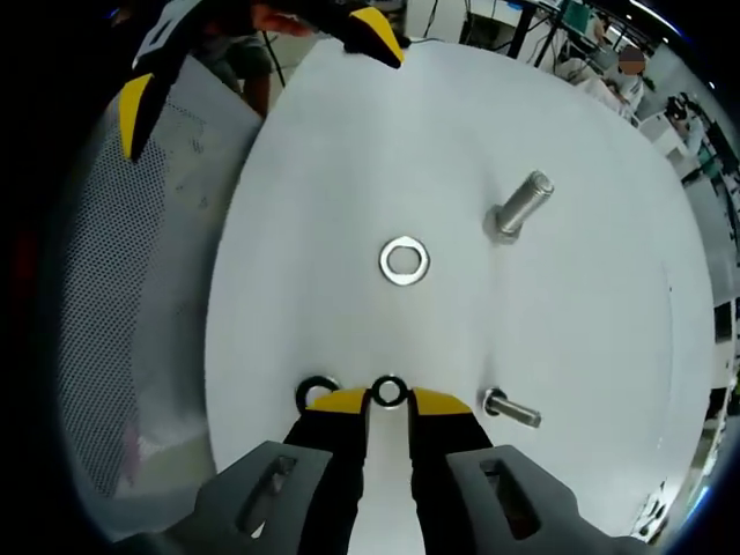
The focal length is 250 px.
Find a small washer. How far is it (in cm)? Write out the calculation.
Location: (405, 242)
Endpoints: (393, 240), (414, 282)
Apparent span = √((414 − 393)² + (282 − 240)²) = 47 px
True span ≈ 3.4 cm
Distance from the camera = focal length × true span / apparent span = 250 × 3.4 / 47 = 18.1 cm
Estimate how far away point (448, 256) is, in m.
0.172
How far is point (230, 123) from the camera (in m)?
0.181
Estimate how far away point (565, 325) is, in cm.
15.9
